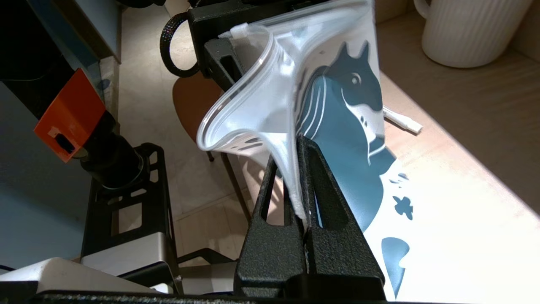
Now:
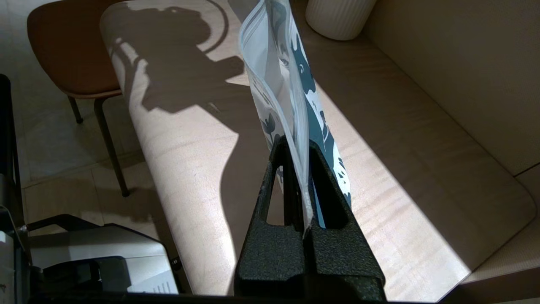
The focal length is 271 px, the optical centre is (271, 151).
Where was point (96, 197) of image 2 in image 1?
[229, 227]
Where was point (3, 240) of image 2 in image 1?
[166, 291]
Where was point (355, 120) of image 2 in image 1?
[514, 178]
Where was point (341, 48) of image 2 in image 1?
[475, 75]
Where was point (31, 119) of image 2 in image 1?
[179, 162]
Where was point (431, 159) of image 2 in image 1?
out of view
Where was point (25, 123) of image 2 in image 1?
[175, 165]
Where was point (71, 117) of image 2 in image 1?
[206, 157]
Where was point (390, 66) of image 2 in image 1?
out of view
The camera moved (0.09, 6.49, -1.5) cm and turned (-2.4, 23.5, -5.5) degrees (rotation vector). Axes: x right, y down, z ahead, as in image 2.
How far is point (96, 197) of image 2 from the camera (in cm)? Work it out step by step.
In image 1: (229, 227)
Lens distortion: small
Without the rotation = (229, 227) rotated by (2.4, -23.5, 5.5) degrees = (93, 216)
Disparity in y = 216 − 197 = 19 px
Pixels from centre = 216 − 151 = 65 px
Depth = (focal length × move down − pixels from centre × move ahead) / disparity = (271 × 6.49 − 65 × (-1.5)) / 19 = (1758.79 − (-97.5)) / 19 = 1856.29 / 19 = 97.7 cm
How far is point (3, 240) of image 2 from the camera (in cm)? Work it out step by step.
In image 1: (166, 291)
Lens distortion: small
Without the rotation = (166, 291) rotated by (2.4, -23.5, 5.5) degrees = (-10, 299)
Disparity in y = 299 − 240 = 59 px
Pixels from centre = 299 − 151 = 148 px
Depth = (focal length × move down − pixels from centre × move ahead) / disparity = (271 × 6.49 − 148 × (-1.5)) / 59 = (1758.79 − (-222)) / 59 = 1980.79 / 59 = 33.6 cm
